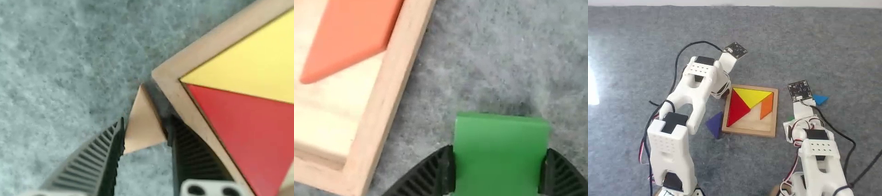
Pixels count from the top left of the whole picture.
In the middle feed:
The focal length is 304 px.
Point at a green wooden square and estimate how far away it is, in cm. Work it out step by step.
Position in the image: (500, 164)
Endpoints: (455, 157), (540, 164)
Size in the image = √((540 − 455)² + (164 − 157)²) = 85 px
Physical size ≈ 3.4 cm
Distance from the camera = focal length × physical size ÷ size in the image = 304 × 3.4 ÷ 85 = 12.2 cm
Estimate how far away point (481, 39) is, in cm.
14.2
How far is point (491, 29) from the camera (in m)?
0.14
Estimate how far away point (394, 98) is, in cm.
12.9
